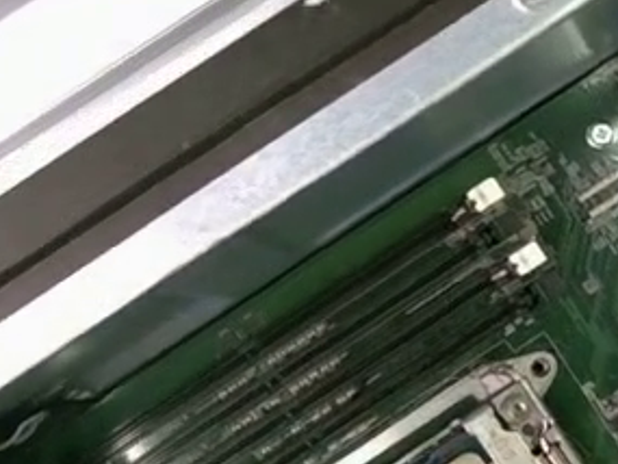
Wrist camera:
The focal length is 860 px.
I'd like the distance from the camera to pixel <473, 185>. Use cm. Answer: 24.6 cm
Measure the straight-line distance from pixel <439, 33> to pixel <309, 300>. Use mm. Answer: 155 mm
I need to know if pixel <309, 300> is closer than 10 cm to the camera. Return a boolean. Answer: False
